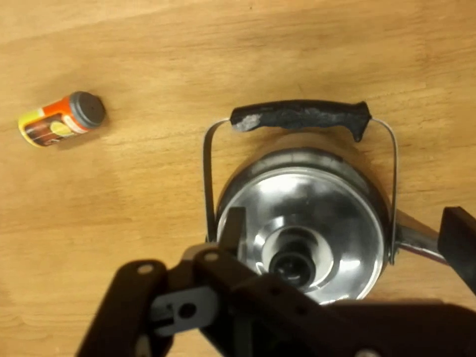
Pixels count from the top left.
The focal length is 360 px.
In the comparison between the round metal kettle lid and the small orange canister, the closer to the camera is the round metal kettle lid.
Tip to tip, the small orange canister measures about 0.059 m.
To fit around the small orange canister, the fingers should spread 0.025 m.
Judging by eye, the handle at (289,114) is 0.194 m from the camera.
